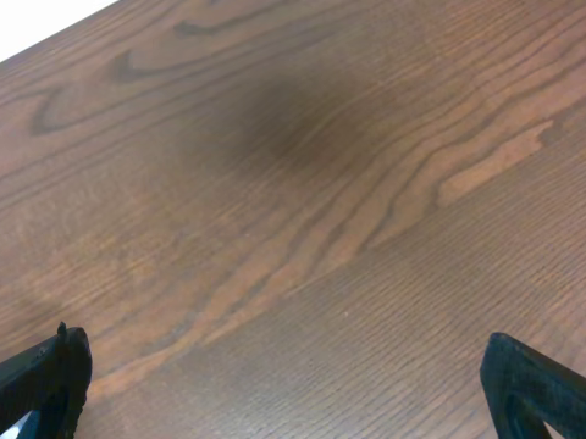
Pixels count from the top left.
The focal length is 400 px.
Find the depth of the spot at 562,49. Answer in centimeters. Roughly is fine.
35
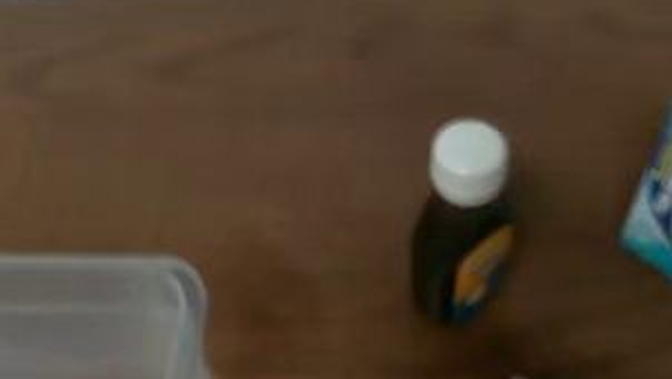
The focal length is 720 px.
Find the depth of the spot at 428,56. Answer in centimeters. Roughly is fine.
48
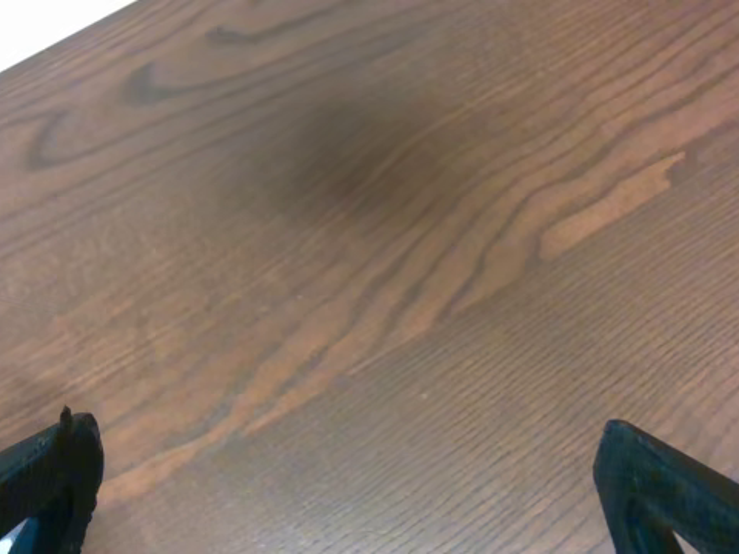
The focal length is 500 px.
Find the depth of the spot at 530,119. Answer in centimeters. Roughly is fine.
35
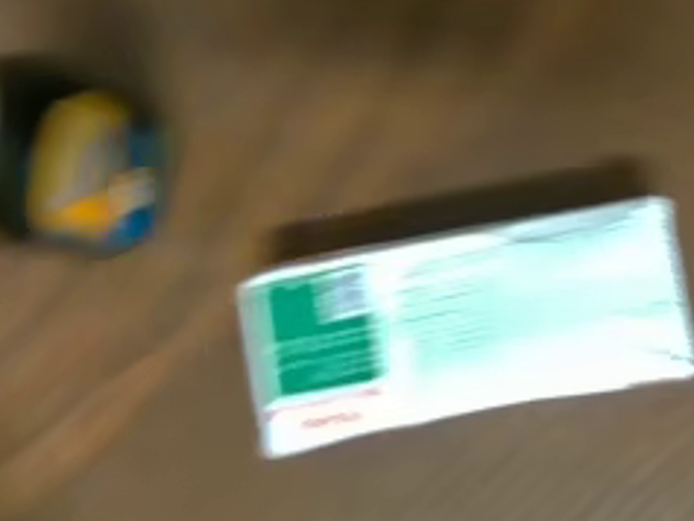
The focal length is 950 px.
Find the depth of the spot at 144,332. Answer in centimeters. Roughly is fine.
31
